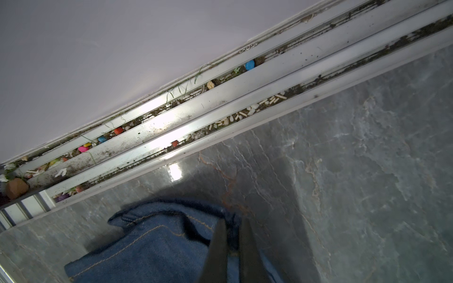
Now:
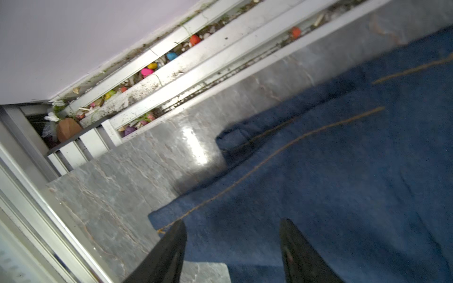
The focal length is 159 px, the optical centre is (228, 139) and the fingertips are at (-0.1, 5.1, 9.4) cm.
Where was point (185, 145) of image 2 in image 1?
[95, 217]
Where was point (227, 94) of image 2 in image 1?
[121, 188]
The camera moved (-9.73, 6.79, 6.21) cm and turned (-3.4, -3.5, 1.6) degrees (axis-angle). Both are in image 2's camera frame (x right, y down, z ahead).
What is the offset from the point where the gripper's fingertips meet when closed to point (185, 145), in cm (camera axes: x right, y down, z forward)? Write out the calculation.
Match in image 1: (95, 217)
Lens distortion: small
Corrected for the turn = (95, 217) rotated by (3.4, 3.5, -1.6) degrees = (116, 206)
Shift in x = 116 - 185 = -69 px
Pixels from centre = 116 - 228 = -112 px
Depth = (focal length * move right - pixels from centre * move ahead) / shift = (159 * (-9.73) - (-112) * 6.21) / (-69) = (-1547.07 - (-695.52)) / (-69) = -851.55 / (-69) = 12.3 cm
Right of the camera = (x - centre x) * depth / focal length = (185 - 228) * 12.3 / 159 = -3.3 cm
Down from the camera = (y - centre y) * depth / focal length = (145 - 139) * 12.3 / 159 = 0.5 cm
Offset = (right, down, depth) - fingertips = (-3.3, 0.5, 12.3) - (-0.1, 5.1, 9.4) = (-3.2, -4.6, 2.9) cm
Between the fingers? no
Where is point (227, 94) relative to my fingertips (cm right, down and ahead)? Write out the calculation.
Match in image 1: (121, 188)
Lens distortion: small
Corrected for the turn = (121, 188) rotated by (3.4, 3.5, -1.6) degrees = (137, 179)
Shift in x = 137 - 227 = -90 px
Pixels from centre = 137 - 228 = -91 px
Depth = (focal length * move right - pixels from centre * move ahead) / shift = (159 * (-9.73) - (-91) * 6.21) / (-90) = (-1547.07 - (-565.11)) / (-90) = -981.96 / (-90) = 10.9 cm
Right of the camera ~ 0.0 cm
Down from the camera ~ -2.9 cm
Offset = (right, down, depth) - fingertips = (0.0, -2.9, 10.9) - (-0.1, 5.1, 9.4) = (0.1, -8.0, 1.5) cm
Between the fingers? no
